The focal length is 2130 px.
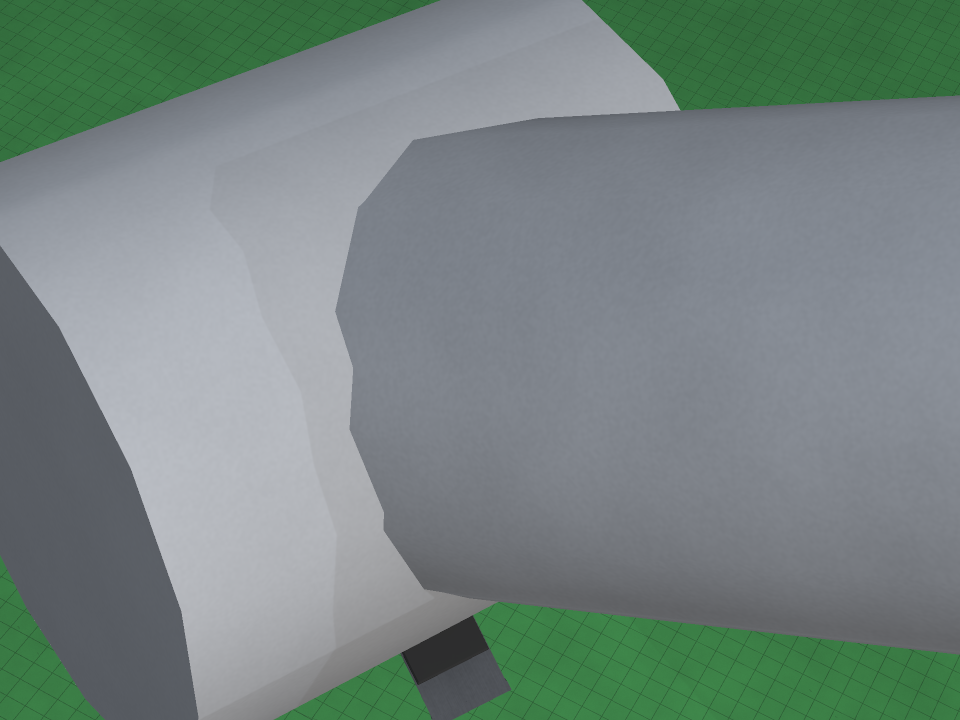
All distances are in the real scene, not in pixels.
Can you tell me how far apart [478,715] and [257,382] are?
123.1 centimetres

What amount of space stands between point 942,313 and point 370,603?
10.1 centimetres

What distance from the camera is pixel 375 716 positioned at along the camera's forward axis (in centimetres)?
147.9

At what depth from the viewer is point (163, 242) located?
286 millimetres

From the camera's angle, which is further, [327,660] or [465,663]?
[465,663]

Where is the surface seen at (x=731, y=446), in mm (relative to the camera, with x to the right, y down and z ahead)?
(30, 10, 252)

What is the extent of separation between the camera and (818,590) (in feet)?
0.85

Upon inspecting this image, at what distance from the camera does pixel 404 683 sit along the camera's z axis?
4.918 ft

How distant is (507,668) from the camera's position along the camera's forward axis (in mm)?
1516

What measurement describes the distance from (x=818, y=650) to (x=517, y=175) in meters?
1.31

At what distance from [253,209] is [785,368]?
0.08 metres

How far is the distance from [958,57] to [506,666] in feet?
2.73

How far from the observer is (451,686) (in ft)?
1.64

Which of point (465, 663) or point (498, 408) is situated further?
point (465, 663)

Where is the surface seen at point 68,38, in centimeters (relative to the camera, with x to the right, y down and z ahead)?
(-36.9, -28.9, 191.2)

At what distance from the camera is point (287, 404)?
0.28 metres

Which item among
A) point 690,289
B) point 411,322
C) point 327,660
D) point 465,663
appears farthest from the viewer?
point 465,663

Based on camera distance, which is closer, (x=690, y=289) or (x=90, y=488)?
(x=690, y=289)

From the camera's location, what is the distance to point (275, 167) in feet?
0.98

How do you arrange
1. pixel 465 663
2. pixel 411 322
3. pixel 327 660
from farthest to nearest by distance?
pixel 465 663, pixel 327 660, pixel 411 322

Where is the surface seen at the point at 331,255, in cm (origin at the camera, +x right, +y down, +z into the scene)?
(-2.0, -1.4, 29.1)

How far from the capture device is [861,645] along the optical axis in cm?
155.8

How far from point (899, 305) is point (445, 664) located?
0.27 metres
